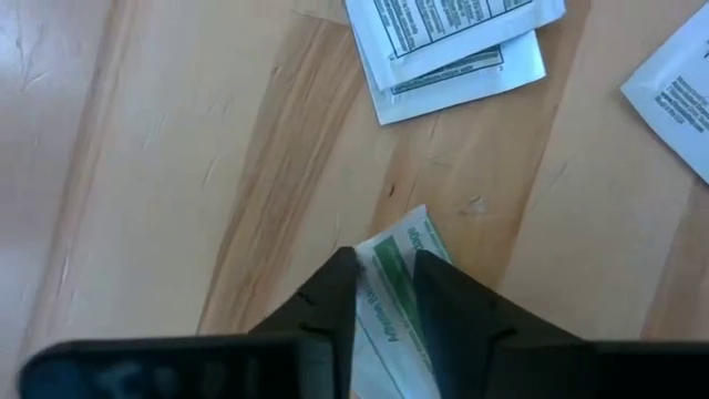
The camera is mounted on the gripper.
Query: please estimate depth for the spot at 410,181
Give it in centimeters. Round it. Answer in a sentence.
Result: The z-distance from the camera to the spot at 410,181 is 11 centimeters.
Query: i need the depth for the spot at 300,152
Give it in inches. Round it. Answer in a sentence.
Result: Relative to the camera, the spot at 300,152 sits at a depth of 4 inches.
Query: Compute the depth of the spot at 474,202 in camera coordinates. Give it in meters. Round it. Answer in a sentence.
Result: The spot at 474,202 appears at a camera distance of 0.11 meters.
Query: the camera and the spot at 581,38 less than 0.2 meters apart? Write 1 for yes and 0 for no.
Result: 1
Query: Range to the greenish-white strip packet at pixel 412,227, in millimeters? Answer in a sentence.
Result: Along the camera's viewing axis, the greenish-white strip packet at pixel 412,227 is 109 millimeters out.
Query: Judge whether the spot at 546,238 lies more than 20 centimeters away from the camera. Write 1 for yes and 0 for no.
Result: 0
